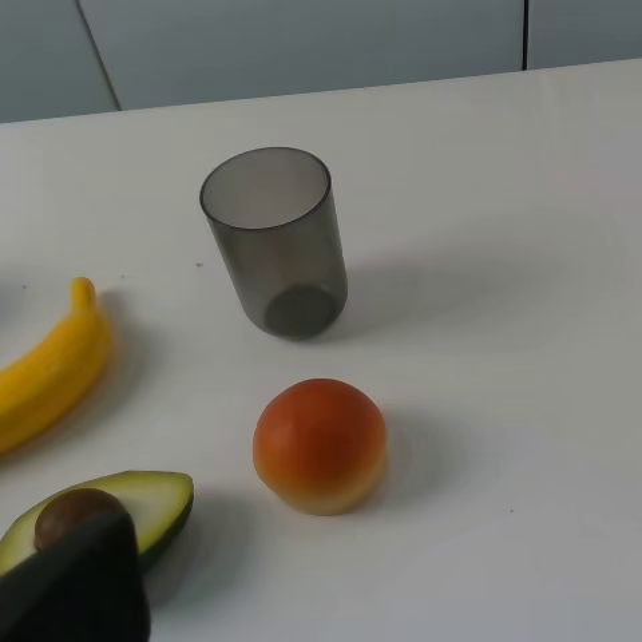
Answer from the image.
How far is the banana in front of your fingers, counting only the direction they point? Roughly is fine. -> 30 cm
How far do I need to slide sideways to line up with the banana? Roughly is fine. -> Left 21 cm
